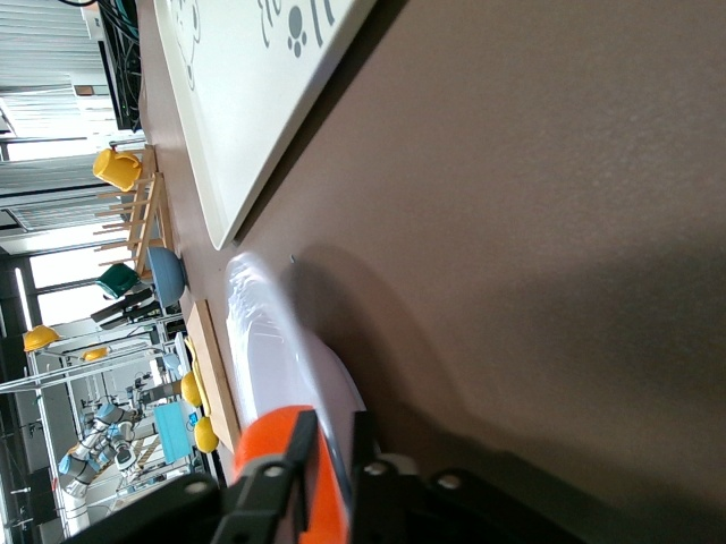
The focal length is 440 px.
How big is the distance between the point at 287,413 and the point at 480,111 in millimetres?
149

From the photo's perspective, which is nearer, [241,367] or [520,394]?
[520,394]

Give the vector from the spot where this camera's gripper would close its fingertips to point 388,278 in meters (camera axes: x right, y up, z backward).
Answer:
(0.019, 0.058, -0.002)

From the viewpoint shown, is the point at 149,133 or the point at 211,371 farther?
the point at 149,133

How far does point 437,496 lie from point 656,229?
0.255 feet

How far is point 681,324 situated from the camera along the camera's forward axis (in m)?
0.08

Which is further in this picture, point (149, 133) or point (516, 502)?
point (149, 133)

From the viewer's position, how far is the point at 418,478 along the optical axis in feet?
0.39

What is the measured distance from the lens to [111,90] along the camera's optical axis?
3.676 ft

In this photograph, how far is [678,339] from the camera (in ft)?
0.26

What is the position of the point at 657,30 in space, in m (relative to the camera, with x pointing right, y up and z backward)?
(0.047, 0.040, -0.071)

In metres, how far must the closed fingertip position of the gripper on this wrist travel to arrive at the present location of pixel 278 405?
0.14

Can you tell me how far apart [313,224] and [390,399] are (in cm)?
9.3

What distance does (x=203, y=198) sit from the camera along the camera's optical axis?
41.4 cm

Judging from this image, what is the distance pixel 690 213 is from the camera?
72 millimetres

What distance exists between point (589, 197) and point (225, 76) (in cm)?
27.8

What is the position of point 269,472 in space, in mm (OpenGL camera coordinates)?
(-26, -53, -116)

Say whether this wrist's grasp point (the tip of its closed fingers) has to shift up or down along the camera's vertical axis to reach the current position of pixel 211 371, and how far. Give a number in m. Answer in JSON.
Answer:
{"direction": "down", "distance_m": 0.094}

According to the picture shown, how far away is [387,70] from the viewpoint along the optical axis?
13.9 cm

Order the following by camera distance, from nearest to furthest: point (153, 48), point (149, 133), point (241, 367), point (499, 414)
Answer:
point (499, 414) → point (241, 367) → point (153, 48) → point (149, 133)

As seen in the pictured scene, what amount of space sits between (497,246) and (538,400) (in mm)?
41

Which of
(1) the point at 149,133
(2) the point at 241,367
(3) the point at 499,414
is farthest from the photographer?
(1) the point at 149,133

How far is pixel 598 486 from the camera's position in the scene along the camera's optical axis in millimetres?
100

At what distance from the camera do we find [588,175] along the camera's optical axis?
87 millimetres

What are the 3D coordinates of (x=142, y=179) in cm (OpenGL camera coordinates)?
(-49.7, 21.0, -97.2)

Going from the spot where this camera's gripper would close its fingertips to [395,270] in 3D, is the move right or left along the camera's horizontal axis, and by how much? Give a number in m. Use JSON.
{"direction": "right", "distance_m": 0.022}

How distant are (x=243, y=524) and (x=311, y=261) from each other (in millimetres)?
157
